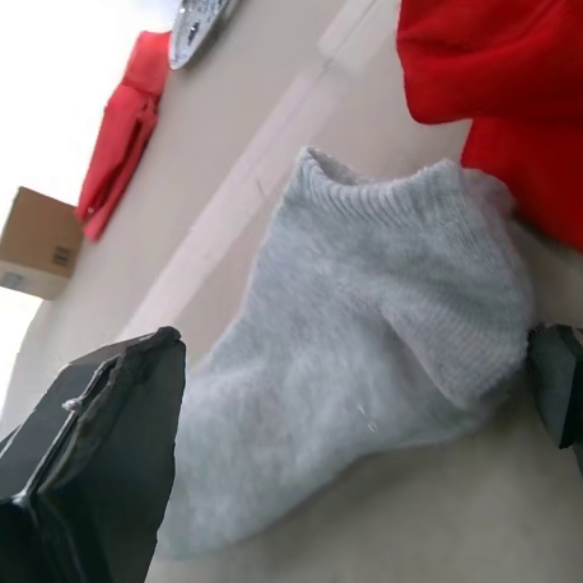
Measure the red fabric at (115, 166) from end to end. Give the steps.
Physical span: about 24.7 cm
Edges: (94, 239), (155, 33)
Span in pixels = sqrt((155 - 94)^2 + (239 - 33)^2) = 215 px
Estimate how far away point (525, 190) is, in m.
0.102
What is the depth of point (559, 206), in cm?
9.8
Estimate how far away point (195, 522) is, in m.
0.160
